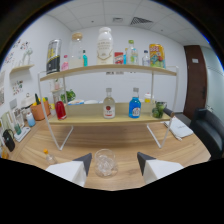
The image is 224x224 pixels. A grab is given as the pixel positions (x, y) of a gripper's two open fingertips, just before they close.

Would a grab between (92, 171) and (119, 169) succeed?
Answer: No

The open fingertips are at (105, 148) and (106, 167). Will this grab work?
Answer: No

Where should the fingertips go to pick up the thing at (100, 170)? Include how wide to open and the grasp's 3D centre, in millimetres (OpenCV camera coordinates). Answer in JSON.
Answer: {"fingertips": [[91, 164], [119, 161]], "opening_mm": 88, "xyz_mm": [-21, 162, 245]}

